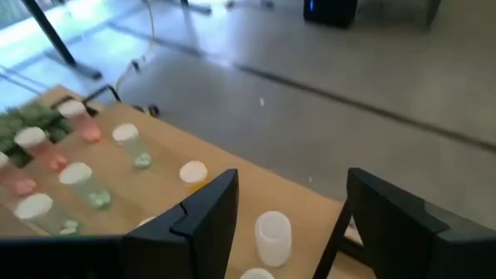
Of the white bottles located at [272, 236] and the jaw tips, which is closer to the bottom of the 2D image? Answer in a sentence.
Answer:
The white bottles located at [272, 236] is closer to the bottom edge than the jaw tips.
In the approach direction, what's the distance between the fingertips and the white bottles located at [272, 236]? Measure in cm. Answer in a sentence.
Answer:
Counting only the direction the gripper points, the white bottles located at [272, 236] are ahead of the jaw tips by 9.3 cm.
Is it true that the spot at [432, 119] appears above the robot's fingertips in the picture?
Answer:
Yes.
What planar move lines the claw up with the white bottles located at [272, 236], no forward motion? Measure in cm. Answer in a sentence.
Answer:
The lateral and vertical move bringing the gripper in line with the white bottles located at [272, 236] is 1.0 cm left and 11.2 cm down.
